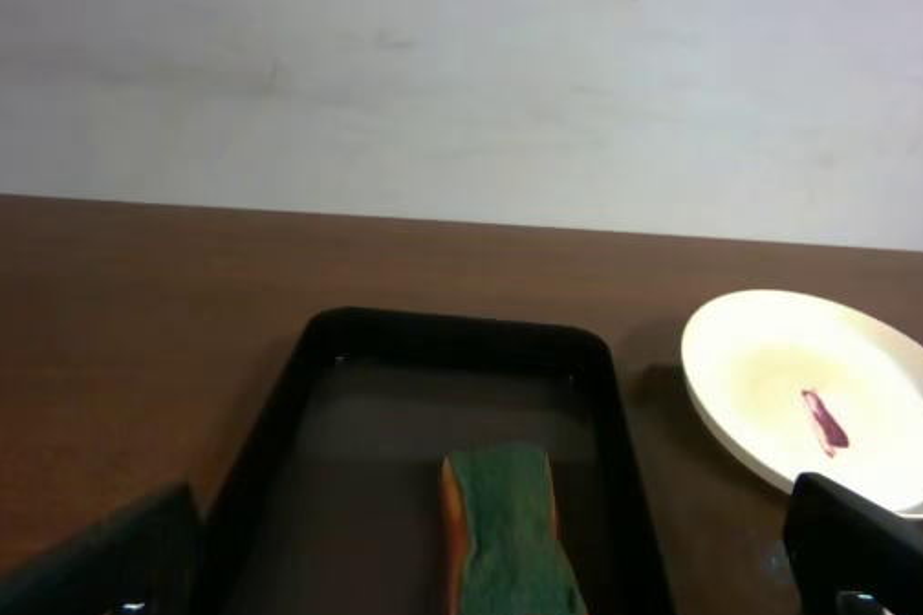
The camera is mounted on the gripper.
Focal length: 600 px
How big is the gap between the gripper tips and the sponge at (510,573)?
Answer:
167mm
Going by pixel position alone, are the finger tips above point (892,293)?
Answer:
no
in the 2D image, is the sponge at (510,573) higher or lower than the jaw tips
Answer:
lower
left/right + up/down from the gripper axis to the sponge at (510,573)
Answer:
right 5mm, down 135mm
